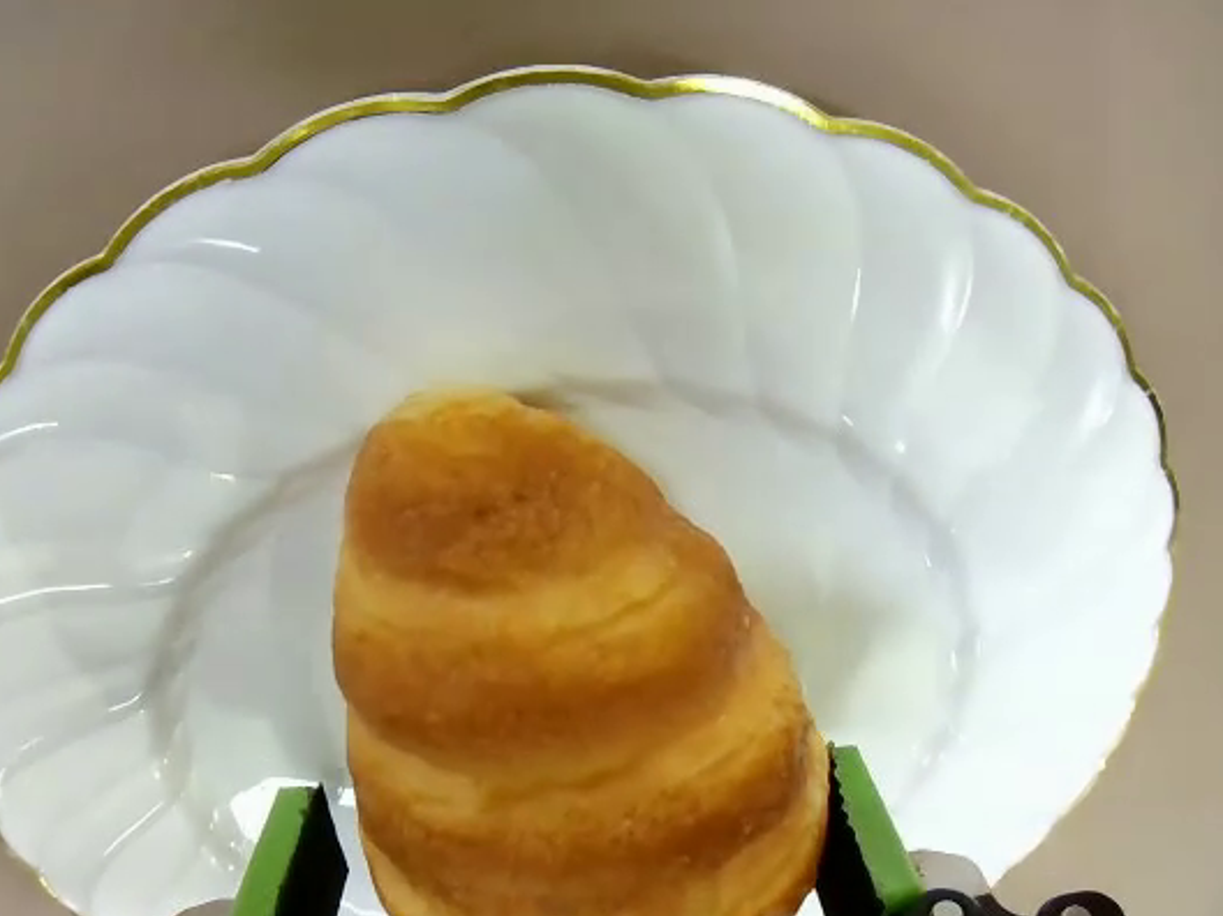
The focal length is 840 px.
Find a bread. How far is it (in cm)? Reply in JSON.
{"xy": [586, 755], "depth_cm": 8.8}
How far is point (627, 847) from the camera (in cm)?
9.1
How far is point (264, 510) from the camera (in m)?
0.103
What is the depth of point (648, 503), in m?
0.090
